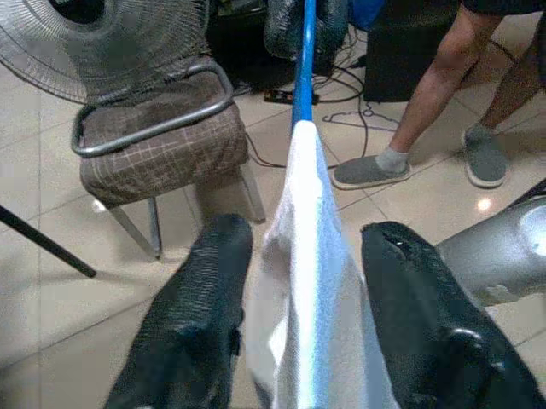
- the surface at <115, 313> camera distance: 104 cm
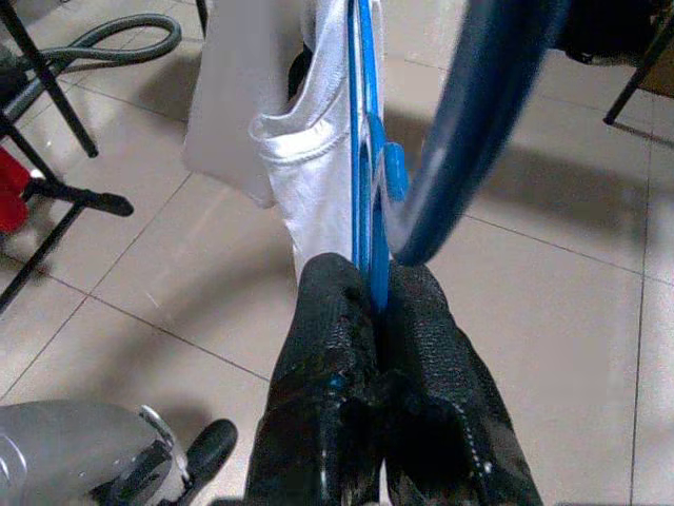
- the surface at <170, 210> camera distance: 107 cm
